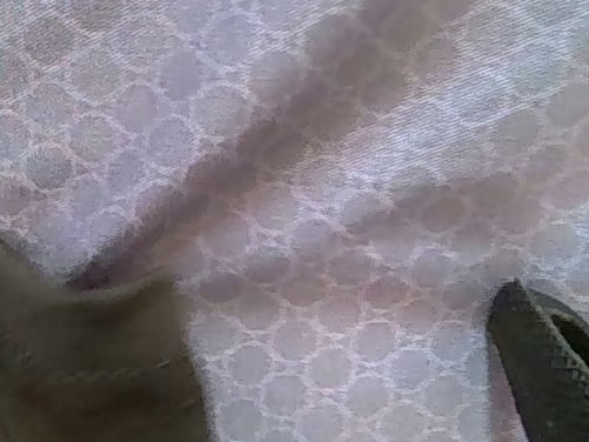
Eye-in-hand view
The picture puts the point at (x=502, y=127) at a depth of eleven centimetres.
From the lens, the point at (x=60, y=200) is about eleven centimetres away.
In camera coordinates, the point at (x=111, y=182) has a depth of eleven centimetres.
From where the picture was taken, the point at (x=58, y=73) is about eleven centimetres away.
